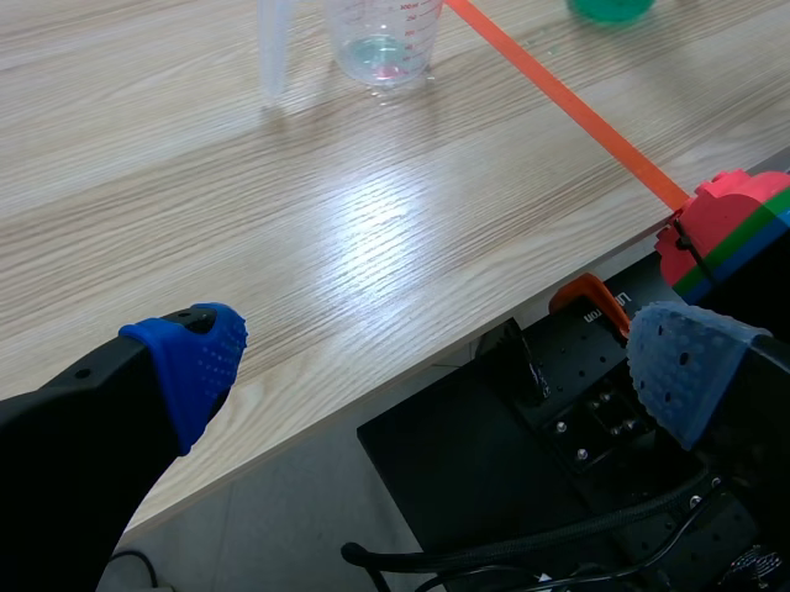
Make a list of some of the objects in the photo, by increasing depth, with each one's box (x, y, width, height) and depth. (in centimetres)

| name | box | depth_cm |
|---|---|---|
| clear plastic measuring cup | [325, 0, 118, 86] | 32.0 |
| orange tape strip | [446, 0, 243, 211] | 34.0 |

